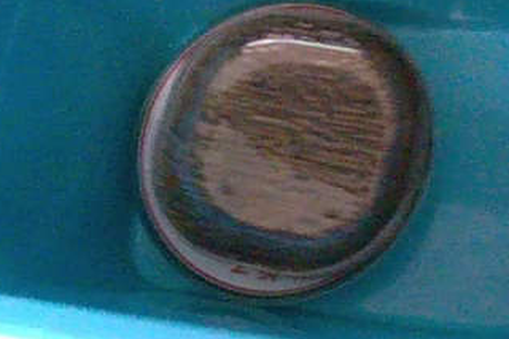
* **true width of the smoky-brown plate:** 166 millimeters.
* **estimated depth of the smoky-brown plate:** 351 millimeters.
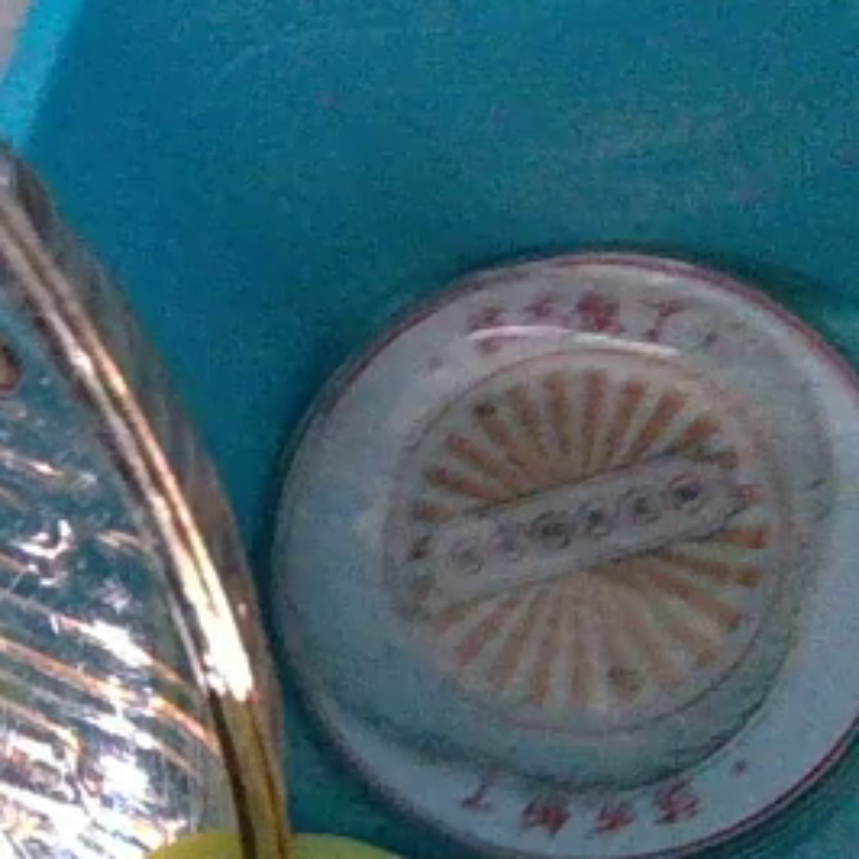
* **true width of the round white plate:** 171 millimeters.
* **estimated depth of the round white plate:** 352 millimeters.
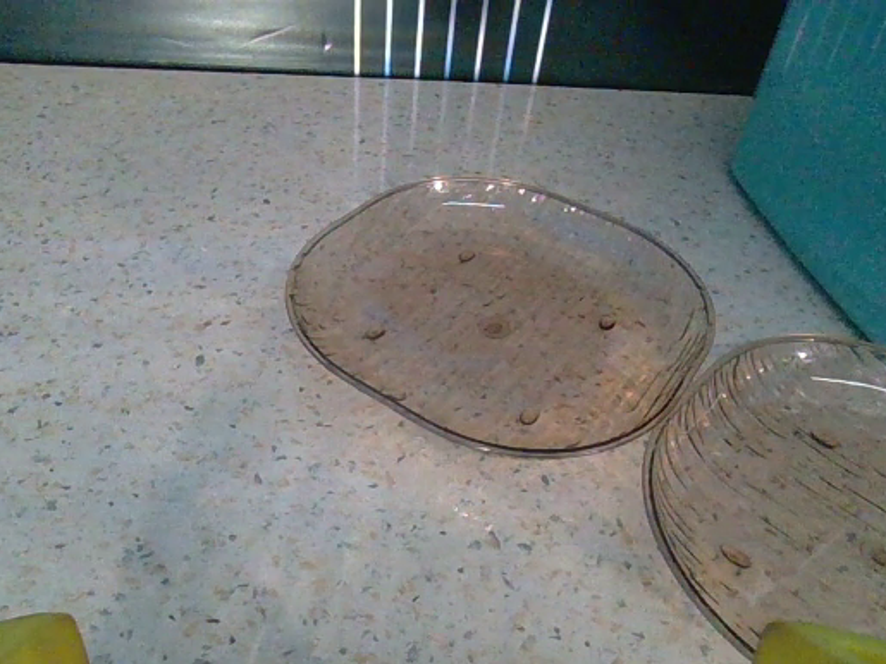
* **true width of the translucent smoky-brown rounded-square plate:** 150 millimeters.
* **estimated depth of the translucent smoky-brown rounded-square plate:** 263 millimeters.
